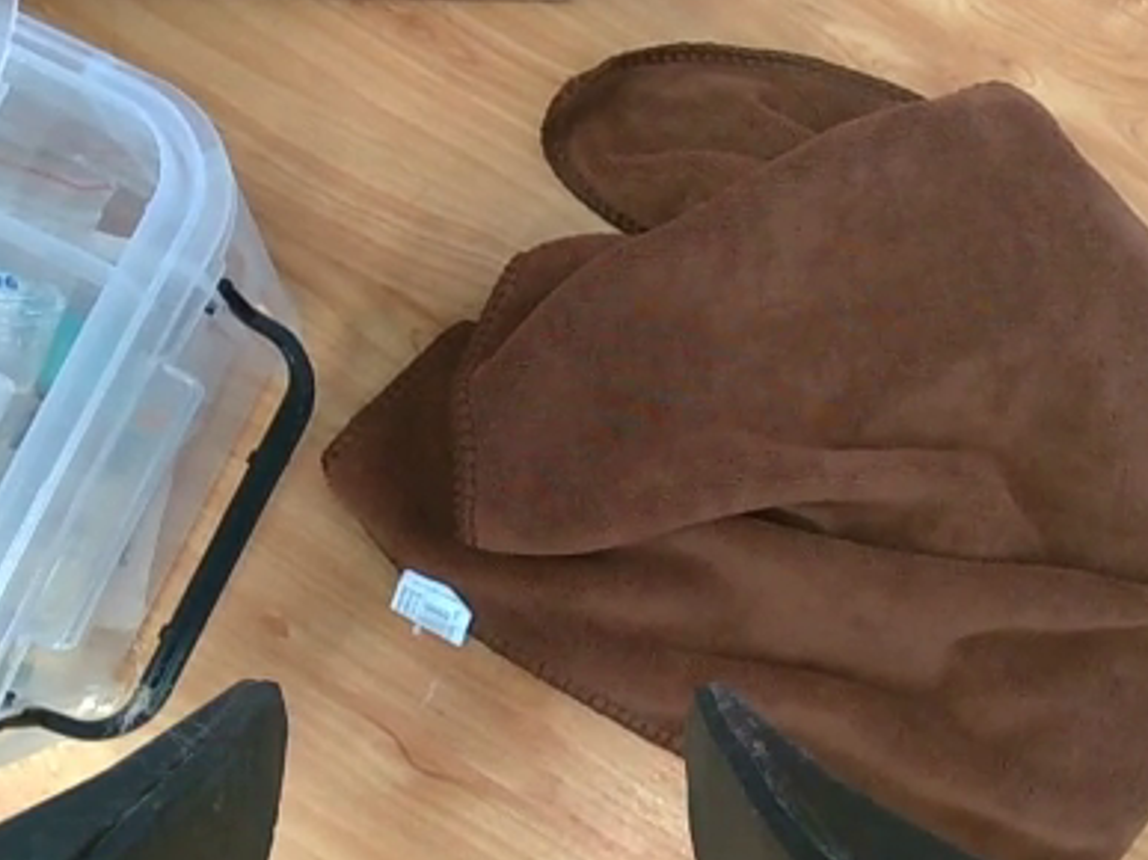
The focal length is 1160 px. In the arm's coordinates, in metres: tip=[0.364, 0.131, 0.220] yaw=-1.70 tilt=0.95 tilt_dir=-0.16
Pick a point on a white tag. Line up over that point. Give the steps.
White tag: at (431, 606)
Going straight down, the gripper lands at: (475, 681)
Gap right in the picture ≈ -0.013 m
Gap up in the picture ≈ 0.023 m
Picture right, in the arm's axes = (cos(yaw), sin(yaw)) = (cos(-1.70), sin(-1.70)) = (-0.129, -0.992)
Picture up, in the arm's axes = (-sin(yaw), cos(yaw)) = (0.992, -0.129)
Move = gap right * picture right + gap up * picture up = -0.013 * (-0.129, -0.992) + 0.023 * (0.992, -0.129) = (0.024, 0.010) m
Target = tip + move = (0.364, 0.131) + (0.024, 0.010) = (0.388, 0.141) m
Distance to move = sqrt(0.024^2 + 0.010^2) = 0.026 m
Lined up already (within 0.02 m)? 0.026 >= 0.02, so no
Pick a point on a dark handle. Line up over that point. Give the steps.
Dark handle: at (280, 443)
Going straight down, the gripper lands at: (475, 681)
Gap right in the picture ≈ -0.048 m
Gap up in the picture ≈ 0.059 m
Picture right, in the arm's axes = (cos(yaw), sin(yaw)) = (cos(-1.70), sin(-1.70)) = (-0.129, -0.992)
Picture up, in the arm's axes = (-sin(yaw), cos(yaw)) = (0.992, -0.129)
Move = gap right * picture right + gap up * picture up = -0.048 * (-0.129, -0.992) + 0.059 * (0.992, -0.129) = (0.065, 0.040) m
Target = tip + move = (0.364, 0.131) + (0.065, 0.040) = (0.429, 0.171) m
Distance to move = sqrt(0.065^2 + 0.040^2) = 0.076 m
Lined up already (within 0.02 m)? 0.076 >= 0.02, so no
